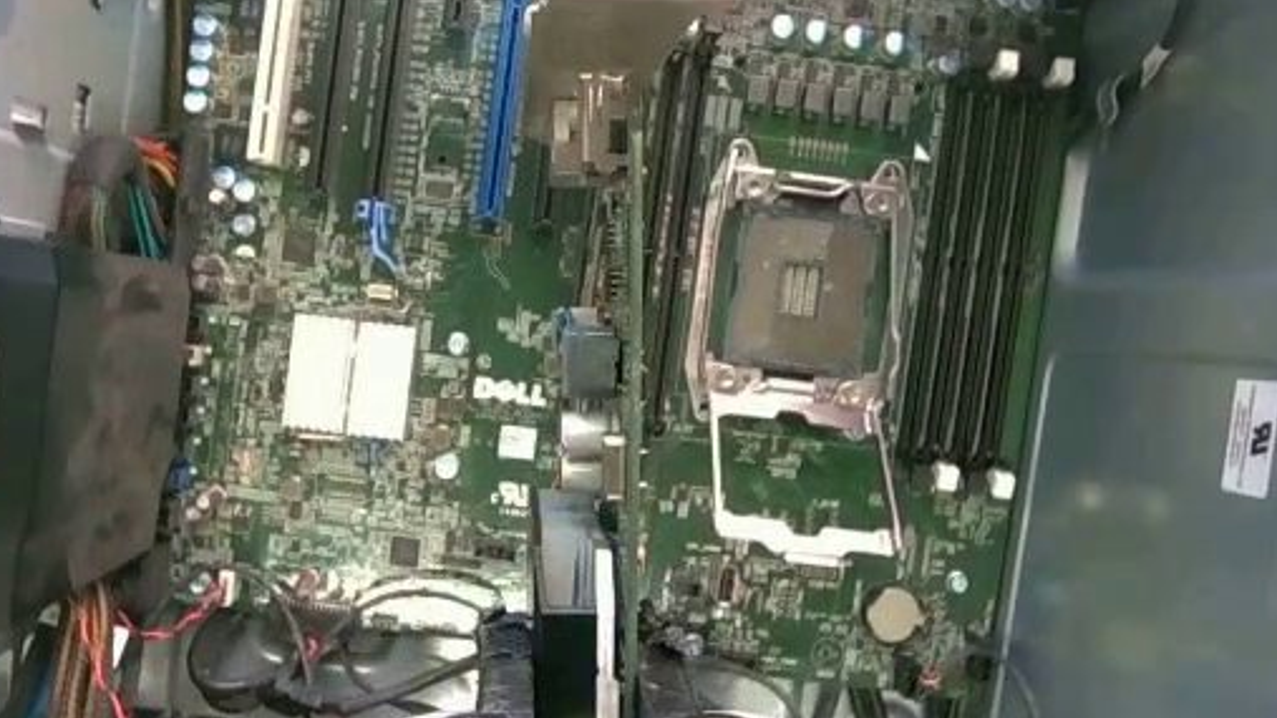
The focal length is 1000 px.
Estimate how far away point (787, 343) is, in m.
0.361
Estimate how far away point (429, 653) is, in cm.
36.6
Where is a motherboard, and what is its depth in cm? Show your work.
Pixel: (829, 222)
Endpoints: (214, 166), (1043, 276)
Apparent size = sqrt((1043 - 214)^2 + (276 - 166)^2) = 836 px
Real size ≈ 30.3 cm
Distance = focal length * real size / apparent size = 1000 * 30.3 / 836 = 36.2 cm
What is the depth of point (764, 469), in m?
0.365
